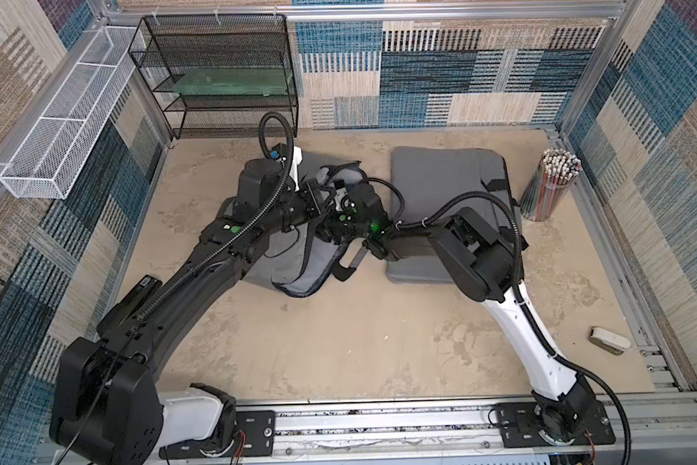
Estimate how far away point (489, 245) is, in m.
0.653
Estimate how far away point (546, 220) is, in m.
1.029
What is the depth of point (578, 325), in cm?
87.5
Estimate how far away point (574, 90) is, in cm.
117.1
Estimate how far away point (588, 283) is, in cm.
93.0
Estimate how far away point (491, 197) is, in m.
0.614
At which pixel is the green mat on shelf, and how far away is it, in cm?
(194, 81), 100.4 cm
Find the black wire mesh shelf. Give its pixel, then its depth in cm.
(207, 72), 103.3 cm
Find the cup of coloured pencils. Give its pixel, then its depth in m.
(558, 168), 0.899 m
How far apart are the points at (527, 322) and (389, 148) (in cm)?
64.6
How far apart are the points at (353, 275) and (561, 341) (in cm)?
45.0
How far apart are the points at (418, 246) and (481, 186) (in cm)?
38.4
